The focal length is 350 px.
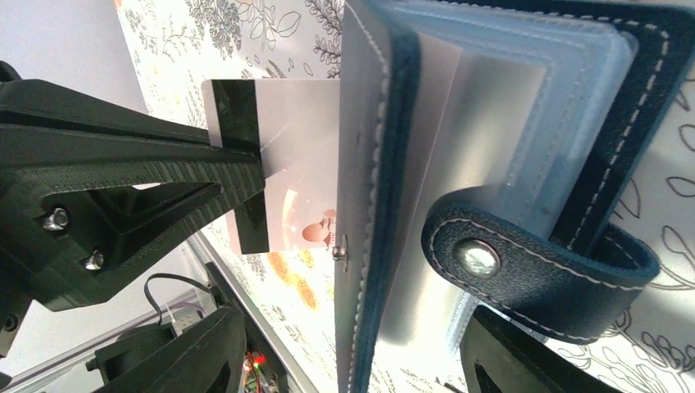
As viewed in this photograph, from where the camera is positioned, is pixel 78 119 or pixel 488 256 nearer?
pixel 488 256

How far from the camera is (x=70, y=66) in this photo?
1.485 feet

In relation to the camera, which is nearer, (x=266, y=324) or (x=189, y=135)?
(x=189, y=135)

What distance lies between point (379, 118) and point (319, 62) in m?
0.10

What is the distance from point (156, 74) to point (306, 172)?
319mm

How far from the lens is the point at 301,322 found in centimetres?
27.6

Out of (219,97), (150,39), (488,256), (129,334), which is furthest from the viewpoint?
(129,334)

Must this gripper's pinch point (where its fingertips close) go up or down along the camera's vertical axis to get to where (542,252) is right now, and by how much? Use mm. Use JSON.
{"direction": "up", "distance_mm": 25}

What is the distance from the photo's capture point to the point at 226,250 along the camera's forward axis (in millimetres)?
397

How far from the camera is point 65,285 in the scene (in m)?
0.12

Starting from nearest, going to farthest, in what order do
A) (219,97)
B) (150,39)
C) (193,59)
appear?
(219,97), (193,59), (150,39)

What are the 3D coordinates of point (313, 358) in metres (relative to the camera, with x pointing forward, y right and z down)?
(0.284, -0.029, 0.129)

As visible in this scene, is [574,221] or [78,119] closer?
[574,221]

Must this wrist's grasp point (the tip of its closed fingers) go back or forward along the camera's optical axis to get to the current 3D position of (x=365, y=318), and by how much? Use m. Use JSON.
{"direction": "back", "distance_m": 0.032}

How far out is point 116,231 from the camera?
131 mm

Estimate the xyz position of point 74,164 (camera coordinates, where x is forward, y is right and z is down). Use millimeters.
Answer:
(97, -76, -10)

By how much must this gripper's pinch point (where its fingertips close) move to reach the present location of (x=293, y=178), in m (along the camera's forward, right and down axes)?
(0.039, -0.023, -0.042)

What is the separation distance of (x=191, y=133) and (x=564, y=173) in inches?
4.34

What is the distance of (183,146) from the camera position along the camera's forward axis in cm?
11.4

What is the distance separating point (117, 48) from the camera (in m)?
0.47

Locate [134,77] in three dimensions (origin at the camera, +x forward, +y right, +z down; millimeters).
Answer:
(503, -310, -176)

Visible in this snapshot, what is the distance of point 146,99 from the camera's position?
0.46 m

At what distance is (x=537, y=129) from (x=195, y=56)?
0.836 ft

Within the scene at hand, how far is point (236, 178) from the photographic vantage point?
0.12m

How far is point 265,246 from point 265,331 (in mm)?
261

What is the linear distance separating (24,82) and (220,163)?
0.07 metres

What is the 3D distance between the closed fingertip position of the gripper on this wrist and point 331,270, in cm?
10.3
